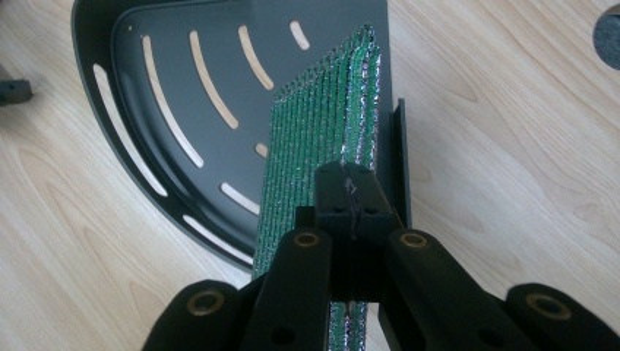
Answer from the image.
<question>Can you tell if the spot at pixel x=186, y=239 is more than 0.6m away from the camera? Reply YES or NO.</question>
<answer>NO.</answer>
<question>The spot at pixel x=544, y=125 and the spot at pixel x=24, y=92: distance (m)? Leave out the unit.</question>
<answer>0.395</answer>
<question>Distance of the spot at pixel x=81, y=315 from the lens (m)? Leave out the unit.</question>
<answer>0.254</answer>
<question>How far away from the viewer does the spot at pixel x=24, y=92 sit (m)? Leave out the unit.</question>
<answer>0.252</answer>
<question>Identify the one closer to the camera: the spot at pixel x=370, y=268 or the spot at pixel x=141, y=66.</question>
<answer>spot at pixel x=370, y=268</answer>
